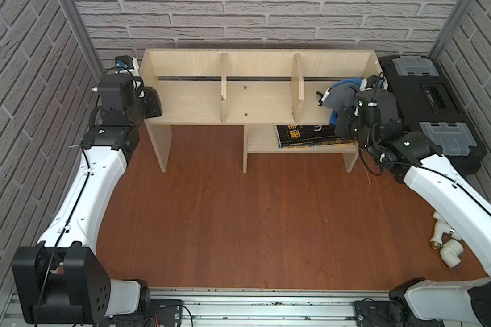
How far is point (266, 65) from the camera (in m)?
0.846
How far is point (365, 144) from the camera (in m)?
0.616
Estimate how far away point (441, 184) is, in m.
0.493
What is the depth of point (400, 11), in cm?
102.4
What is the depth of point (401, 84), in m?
1.019
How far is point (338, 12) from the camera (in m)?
1.025
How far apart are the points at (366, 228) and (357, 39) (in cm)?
61.6
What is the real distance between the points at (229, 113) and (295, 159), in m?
0.326
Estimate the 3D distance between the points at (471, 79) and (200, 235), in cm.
91.1
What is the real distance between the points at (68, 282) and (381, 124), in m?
0.535
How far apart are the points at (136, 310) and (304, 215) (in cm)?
48.9
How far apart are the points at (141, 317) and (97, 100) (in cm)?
47.2
